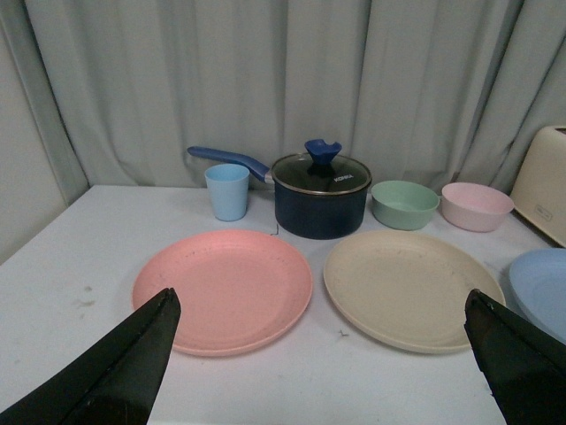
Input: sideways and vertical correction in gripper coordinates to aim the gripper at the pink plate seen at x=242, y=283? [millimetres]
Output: 63 left, 250 down
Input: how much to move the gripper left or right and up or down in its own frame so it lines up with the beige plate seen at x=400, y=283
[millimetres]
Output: 152 right, 248 down
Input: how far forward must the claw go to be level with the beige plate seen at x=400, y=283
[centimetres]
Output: 29.3
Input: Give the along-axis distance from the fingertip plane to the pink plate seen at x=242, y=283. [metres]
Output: 0.296
